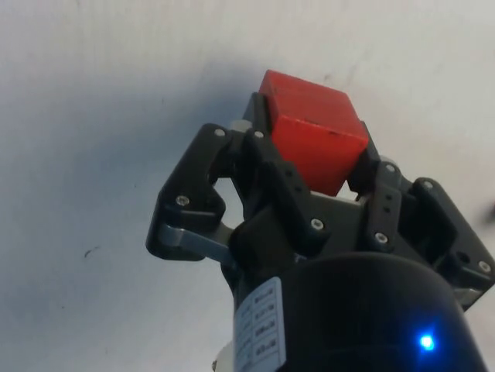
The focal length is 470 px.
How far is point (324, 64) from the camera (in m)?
0.316
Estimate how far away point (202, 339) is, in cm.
46.5
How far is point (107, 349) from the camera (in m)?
0.454
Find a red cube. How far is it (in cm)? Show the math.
Location: (312, 139)
Edge pixels: (270, 122), (362, 153)
Size in pixels = sqrt((362 - 270)^2 + (153 - 122)^2) = 97 px
Real size: about 4.2 cm
Depth = focal length * real size / size in pixels = 470 * 4.2 / 97 = 20.4 cm
